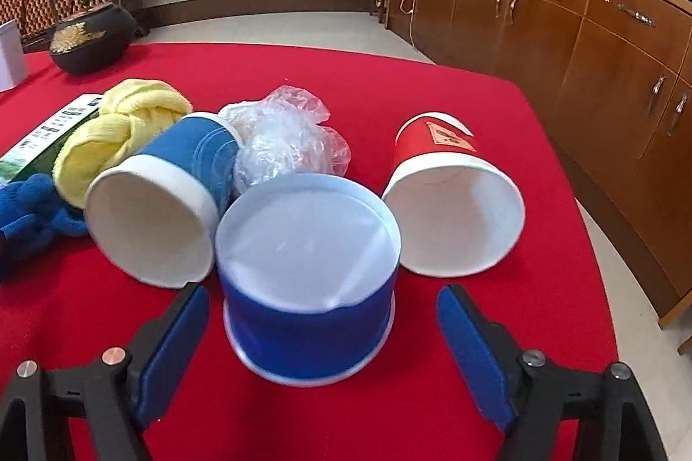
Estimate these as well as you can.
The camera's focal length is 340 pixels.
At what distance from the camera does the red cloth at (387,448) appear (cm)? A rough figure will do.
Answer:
10
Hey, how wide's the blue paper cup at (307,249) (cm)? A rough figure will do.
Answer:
6
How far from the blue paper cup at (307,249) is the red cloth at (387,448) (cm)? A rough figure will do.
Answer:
9
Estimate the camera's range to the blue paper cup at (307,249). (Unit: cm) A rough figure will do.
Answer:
12
